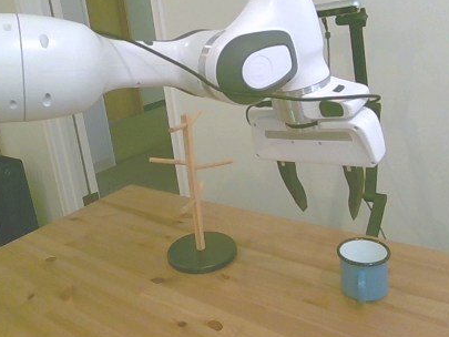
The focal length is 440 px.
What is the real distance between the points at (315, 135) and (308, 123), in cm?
2.7
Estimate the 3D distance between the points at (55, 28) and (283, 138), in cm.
36.5
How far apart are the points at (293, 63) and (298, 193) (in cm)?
24.3
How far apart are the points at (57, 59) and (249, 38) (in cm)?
21.9
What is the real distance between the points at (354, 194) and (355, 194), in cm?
0.2
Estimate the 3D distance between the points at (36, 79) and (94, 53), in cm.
6.8
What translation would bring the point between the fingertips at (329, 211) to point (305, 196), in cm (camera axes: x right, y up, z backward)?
-3.2, 1.9, -2.4
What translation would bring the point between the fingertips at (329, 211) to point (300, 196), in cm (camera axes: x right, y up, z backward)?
-4.1, 2.0, -1.4
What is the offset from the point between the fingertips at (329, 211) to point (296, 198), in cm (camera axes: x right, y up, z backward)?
-4.7, 1.6, -1.8
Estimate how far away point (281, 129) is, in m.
0.65
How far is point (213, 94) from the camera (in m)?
0.55
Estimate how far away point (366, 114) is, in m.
0.56
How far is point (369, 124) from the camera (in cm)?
55.2
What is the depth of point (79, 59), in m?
0.42
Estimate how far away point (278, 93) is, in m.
0.58
